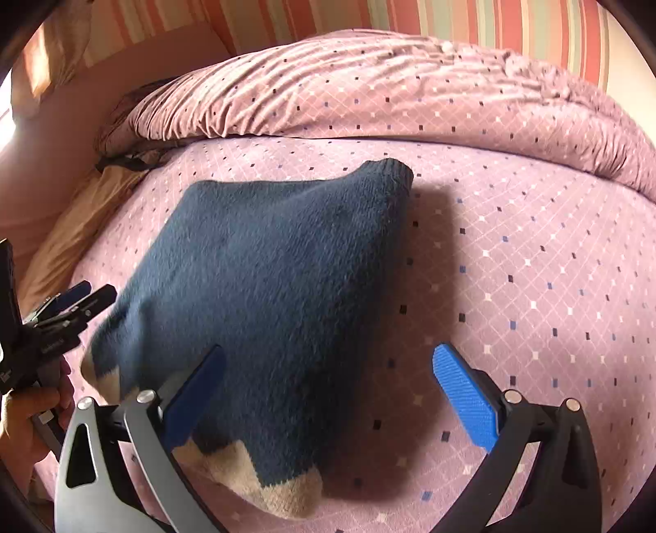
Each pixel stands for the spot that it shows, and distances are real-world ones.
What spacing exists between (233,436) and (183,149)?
71.5cm

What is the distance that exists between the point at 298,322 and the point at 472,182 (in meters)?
0.296

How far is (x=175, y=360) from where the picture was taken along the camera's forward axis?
14.4 cm

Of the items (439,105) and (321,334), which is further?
(439,105)

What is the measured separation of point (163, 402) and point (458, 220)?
0.962 ft

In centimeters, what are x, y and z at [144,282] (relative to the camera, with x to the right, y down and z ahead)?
(-17.3, 1.2, 19.2)

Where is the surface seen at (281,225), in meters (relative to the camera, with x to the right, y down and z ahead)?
(-0.039, -0.036, 0.203)

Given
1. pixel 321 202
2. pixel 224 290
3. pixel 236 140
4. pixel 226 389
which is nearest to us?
pixel 226 389

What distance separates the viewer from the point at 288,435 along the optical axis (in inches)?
4.44

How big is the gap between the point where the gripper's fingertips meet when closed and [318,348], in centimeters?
1.5

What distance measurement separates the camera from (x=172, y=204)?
1.316ft

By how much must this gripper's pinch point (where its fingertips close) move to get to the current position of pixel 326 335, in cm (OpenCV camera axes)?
(-0.2, 0.2, 1.5)

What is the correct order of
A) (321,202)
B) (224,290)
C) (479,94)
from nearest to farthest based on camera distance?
(224,290), (321,202), (479,94)

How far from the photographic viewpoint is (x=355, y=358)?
15.0 centimetres

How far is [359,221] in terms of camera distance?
0.660 feet

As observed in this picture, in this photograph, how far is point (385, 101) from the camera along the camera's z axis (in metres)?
0.333

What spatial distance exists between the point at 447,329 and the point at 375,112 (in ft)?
1.132

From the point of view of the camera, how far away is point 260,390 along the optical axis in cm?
12.5

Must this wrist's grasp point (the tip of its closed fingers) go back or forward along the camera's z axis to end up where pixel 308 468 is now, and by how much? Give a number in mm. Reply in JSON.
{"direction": "back", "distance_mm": 21}

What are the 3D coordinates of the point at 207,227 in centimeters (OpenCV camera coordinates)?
(-11.7, -4.1, 22.2)

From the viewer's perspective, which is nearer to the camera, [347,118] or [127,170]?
[347,118]

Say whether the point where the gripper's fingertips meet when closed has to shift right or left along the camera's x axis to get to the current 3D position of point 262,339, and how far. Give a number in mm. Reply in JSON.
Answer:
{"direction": "left", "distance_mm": 40}

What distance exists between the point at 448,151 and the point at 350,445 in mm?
408

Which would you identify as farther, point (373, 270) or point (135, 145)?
point (135, 145)

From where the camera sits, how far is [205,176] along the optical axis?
42.4cm

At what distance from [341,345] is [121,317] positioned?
0.685 feet

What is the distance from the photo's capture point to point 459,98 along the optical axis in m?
0.295
